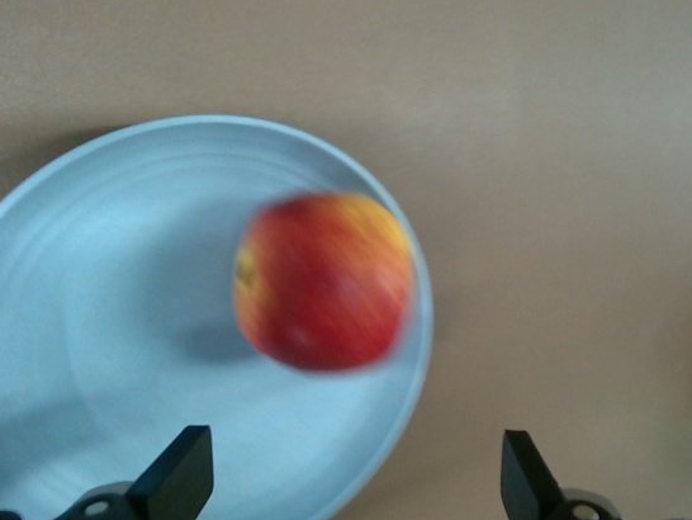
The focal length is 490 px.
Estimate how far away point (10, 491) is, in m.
0.179
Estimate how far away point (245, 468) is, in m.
0.238
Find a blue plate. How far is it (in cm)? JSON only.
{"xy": [113, 346], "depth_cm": 19.9}
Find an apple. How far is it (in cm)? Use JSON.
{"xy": [325, 258], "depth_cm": 17.1}
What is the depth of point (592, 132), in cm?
33.5
